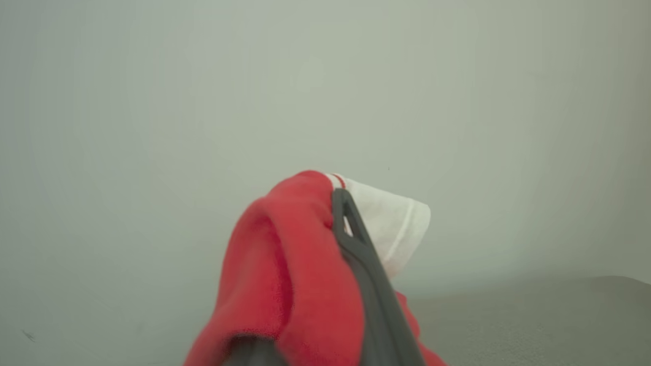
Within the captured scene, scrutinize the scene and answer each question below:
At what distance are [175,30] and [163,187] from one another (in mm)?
326

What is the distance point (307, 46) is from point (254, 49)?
107mm

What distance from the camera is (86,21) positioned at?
588 mm

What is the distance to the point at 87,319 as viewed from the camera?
2.314ft

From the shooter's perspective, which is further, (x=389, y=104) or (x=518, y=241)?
(x=518, y=241)

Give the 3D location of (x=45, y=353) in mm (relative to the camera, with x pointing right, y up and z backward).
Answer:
(-743, -449, -702)

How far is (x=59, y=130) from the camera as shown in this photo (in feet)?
2.026

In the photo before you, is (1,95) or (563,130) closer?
(1,95)

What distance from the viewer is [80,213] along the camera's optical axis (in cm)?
65.8

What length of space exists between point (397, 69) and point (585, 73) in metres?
0.449

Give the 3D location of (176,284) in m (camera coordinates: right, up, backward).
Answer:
(-0.374, -0.253, -0.721)

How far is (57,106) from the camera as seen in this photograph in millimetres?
607

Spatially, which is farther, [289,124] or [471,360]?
[289,124]

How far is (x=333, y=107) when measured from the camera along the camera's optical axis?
2.235ft

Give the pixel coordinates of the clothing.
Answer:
(285, 288)

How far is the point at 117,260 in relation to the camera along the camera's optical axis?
0.690m

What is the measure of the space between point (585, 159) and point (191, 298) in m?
1.058

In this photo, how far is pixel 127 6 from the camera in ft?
1.949
